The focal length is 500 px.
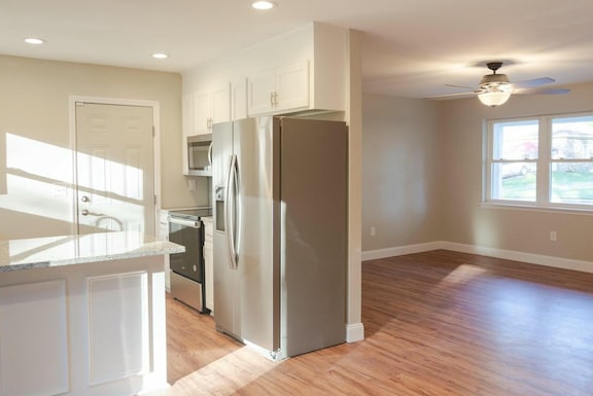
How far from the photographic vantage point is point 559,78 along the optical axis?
6.14 m

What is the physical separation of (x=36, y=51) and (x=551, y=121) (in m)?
6.26

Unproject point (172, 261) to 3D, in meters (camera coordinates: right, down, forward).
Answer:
(-1.27, 0.65, 5.12)

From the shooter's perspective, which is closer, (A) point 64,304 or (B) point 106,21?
(A) point 64,304

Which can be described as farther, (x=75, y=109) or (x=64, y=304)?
(x=75, y=109)

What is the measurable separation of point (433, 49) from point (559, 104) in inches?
122

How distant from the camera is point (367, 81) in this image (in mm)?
6170

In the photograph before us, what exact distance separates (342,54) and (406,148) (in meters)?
4.12

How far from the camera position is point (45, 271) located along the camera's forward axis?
2632 millimetres

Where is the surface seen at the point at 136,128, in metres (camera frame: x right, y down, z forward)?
(-1.68, -0.73, 5.25)

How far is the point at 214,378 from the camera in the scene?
3259mm

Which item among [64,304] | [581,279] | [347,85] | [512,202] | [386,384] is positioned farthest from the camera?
[512,202]

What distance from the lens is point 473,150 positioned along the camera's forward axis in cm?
775

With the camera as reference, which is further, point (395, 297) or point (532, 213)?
point (532, 213)

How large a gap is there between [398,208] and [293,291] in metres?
4.35

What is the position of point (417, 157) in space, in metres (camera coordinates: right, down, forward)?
(1.88, -0.62, 7.86)

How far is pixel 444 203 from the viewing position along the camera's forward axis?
26.9 feet

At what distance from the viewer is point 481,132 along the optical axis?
301 inches

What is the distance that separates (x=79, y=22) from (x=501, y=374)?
3801mm

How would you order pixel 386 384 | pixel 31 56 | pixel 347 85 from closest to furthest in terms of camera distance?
1. pixel 386 384
2. pixel 347 85
3. pixel 31 56

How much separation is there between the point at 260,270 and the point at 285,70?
5.07 ft

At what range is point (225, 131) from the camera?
12.8 ft

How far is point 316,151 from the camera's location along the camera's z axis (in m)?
3.62
